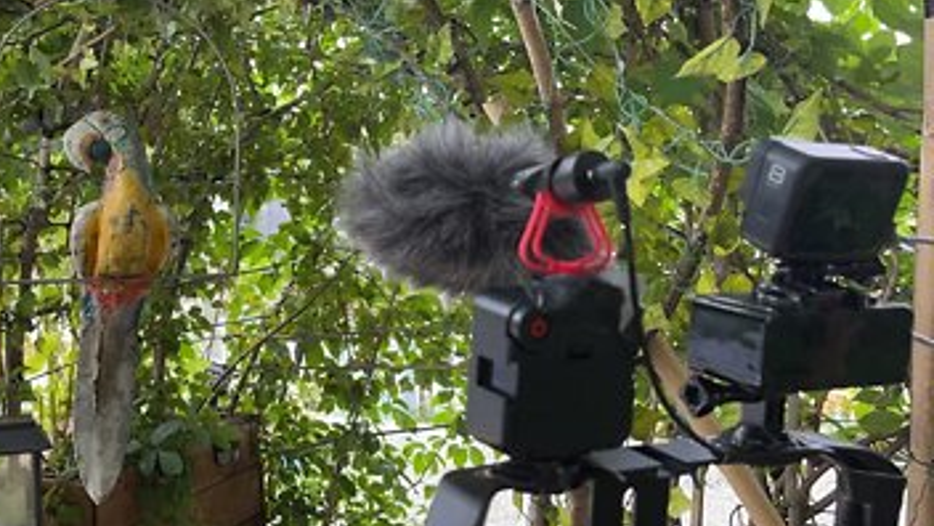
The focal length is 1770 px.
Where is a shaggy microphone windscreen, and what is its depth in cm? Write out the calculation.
Pixel: (449, 208)
Endpoints: (338, 205), (582, 232)
Size in the image = √((582 − 338)² + (232 − 205)²) = 245 px
Real size ≈ 10.7 cm
Depth = focal length × real size / size in the image = 1770 × 10.7 / 245 = 77.3 cm
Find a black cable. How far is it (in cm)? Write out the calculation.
Pixel: (638, 312)
Endpoints: (608, 176), (712, 455)
Size in the image = √((712 − 608)² + (455 − 176)²) = 298 px
Real size ≈ 12.1 cm
Depth = focal length × real size / size in the image = 1770 × 12.1 / 298 = 71.9 cm
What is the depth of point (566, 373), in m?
0.71
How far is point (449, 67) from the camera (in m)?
1.13
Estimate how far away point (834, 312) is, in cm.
74.5
